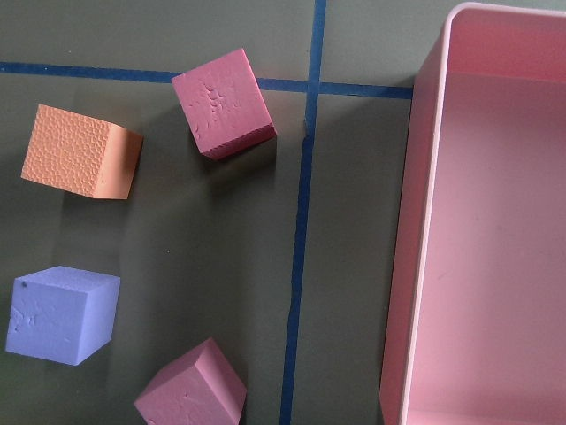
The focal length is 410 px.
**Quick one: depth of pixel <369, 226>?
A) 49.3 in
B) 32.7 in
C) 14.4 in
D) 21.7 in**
C)

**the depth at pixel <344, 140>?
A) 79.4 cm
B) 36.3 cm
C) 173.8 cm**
B)

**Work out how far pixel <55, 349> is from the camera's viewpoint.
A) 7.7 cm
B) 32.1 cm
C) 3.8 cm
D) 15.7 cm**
B)

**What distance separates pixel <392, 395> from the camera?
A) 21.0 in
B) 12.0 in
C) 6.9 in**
B)

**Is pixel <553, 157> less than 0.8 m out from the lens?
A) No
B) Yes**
B)

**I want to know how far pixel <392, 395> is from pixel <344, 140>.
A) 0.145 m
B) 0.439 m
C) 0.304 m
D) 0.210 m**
D)

